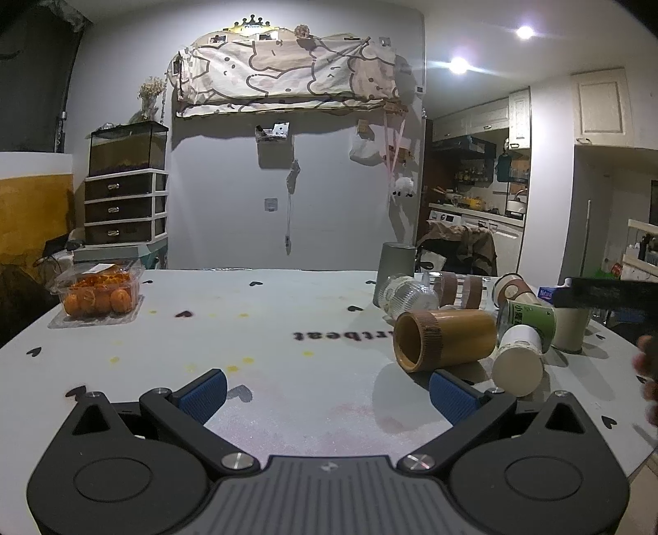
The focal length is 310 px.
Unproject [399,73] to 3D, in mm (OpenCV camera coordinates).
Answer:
(324, -1037, 1092)

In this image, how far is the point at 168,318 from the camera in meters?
0.443

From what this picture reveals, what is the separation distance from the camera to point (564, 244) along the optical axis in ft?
4.817

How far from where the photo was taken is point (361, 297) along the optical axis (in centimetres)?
58.9

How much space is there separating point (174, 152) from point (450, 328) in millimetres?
1302

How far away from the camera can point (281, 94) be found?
1.051 metres

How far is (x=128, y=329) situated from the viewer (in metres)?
0.393

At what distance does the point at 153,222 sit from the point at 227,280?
0.653 metres

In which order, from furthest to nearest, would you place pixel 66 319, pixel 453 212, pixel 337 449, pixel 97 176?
pixel 453 212
pixel 97 176
pixel 66 319
pixel 337 449

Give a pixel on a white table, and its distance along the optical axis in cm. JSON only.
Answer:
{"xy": [267, 329], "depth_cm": 44.0}

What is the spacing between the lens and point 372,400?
0.302 meters

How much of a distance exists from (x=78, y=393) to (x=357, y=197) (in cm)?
125.5

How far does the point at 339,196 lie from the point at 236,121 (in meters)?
0.564

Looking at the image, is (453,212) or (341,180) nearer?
(341,180)

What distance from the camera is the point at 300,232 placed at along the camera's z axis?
4.321ft

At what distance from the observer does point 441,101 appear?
7.865ft

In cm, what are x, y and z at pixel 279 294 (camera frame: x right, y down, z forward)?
(-9.3, -1.2, 58.1)

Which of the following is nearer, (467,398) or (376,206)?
(467,398)
